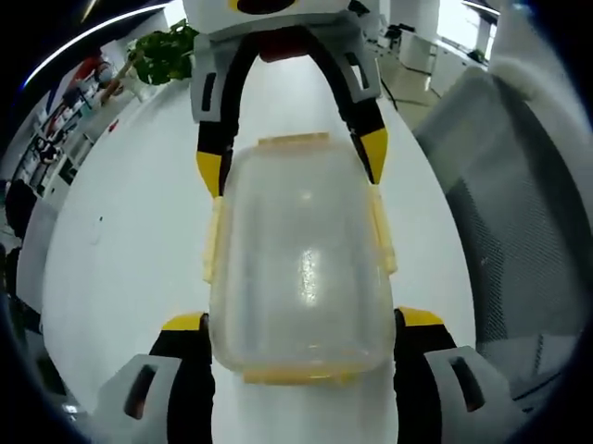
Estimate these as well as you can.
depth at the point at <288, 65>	44 centimeters
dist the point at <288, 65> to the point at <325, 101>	28 centimeters
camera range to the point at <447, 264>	17 centimeters
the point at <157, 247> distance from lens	20 centimeters
